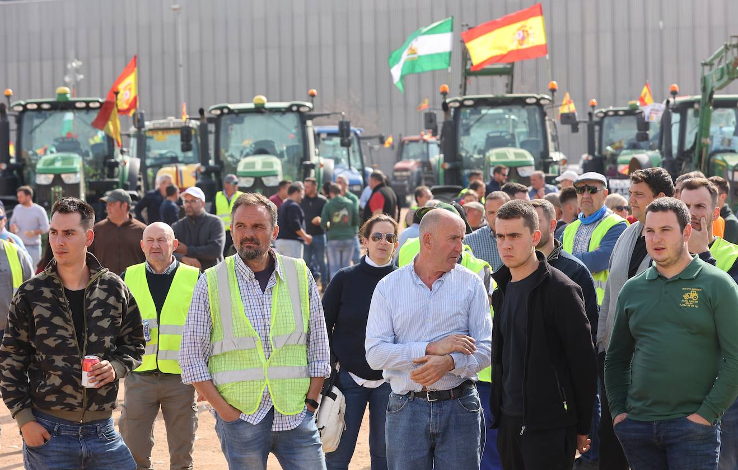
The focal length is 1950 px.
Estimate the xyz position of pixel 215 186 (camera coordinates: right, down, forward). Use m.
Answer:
(-2.68, -0.85, 34.08)

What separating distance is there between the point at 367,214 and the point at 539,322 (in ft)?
71.2

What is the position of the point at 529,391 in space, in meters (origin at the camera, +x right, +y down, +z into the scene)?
(0.71, 0.69, 8.58)

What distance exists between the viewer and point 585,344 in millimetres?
8640

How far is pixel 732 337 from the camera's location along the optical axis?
818 centimetres

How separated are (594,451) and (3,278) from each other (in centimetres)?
498

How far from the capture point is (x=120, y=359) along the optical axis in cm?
890

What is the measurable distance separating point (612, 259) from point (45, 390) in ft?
12.1

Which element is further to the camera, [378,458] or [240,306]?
[378,458]

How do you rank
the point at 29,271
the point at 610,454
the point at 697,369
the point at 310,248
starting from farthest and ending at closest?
1. the point at 310,248
2. the point at 29,271
3. the point at 610,454
4. the point at 697,369

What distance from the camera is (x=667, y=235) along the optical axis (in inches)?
334

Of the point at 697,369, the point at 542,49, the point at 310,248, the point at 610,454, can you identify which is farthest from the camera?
the point at 542,49

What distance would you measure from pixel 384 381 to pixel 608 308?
4.26 feet

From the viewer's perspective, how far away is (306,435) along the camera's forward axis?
8701 millimetres

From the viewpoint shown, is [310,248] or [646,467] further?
[310,248]

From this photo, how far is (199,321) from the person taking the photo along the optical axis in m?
8.55

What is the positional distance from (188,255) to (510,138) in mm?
16411

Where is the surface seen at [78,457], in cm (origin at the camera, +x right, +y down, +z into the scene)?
(-128, 98, 860)

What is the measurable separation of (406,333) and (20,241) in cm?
1023

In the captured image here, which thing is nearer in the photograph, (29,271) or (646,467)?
(646,467)

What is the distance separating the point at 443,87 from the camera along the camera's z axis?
119ft

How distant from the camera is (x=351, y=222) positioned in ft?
92.4

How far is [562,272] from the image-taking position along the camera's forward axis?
32.9 ft
